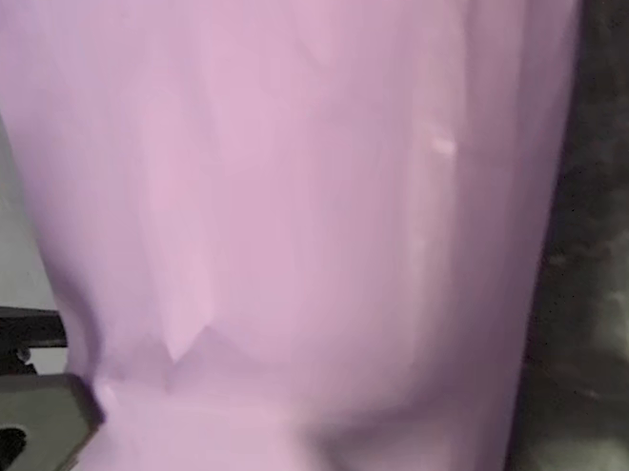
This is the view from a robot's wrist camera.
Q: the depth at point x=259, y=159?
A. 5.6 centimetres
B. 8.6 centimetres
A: B
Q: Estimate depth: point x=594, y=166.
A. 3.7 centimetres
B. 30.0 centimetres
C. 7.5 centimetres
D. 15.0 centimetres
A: C
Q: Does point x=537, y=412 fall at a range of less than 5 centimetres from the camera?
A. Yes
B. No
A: B
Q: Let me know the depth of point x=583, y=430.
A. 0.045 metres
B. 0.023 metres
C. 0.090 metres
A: C
